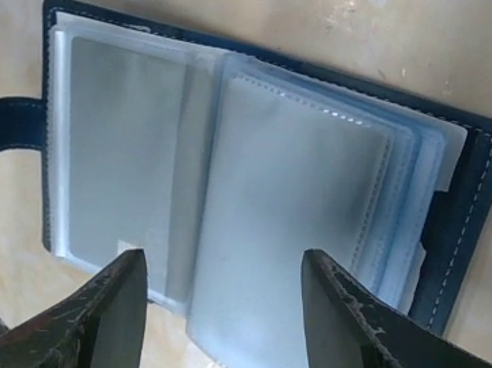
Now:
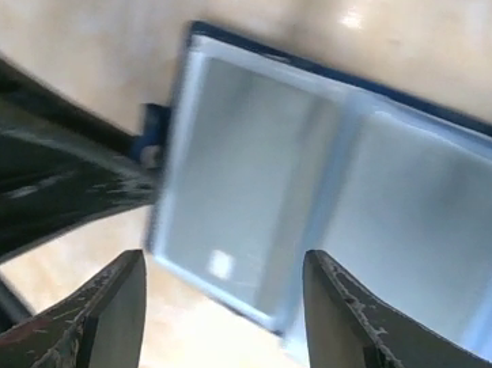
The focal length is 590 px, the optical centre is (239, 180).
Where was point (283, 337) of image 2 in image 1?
[188, 322]
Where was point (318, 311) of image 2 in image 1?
on the gripper
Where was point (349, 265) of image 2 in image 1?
[240, 242]
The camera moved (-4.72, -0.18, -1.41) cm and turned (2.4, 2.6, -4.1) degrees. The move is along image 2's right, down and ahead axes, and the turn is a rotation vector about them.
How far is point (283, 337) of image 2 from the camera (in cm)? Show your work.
In image 1: (188, 322)
Lens distortion: small
Corrected for the turn = (188, 322) rotated by (-2.4, -2.6, 4.1) degrees = (149, 344)
Parallax in x = 149 - 283 = -134 px
Pixels from centre = 149 - 239 = -90 px
Depth = (focal length * move right - pixels from centre * move ahead) / parallax = (590 * (-4.72) - (-90) * (-1.41)) / (-134) = (-2784.8 - 126.9) / (-134) = -2911.7 / (-134) = 21.7 cm
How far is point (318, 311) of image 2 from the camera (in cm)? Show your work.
In image 1: it moves with the camera, so can't triangulate
Estimated depth: about 12.4 cm
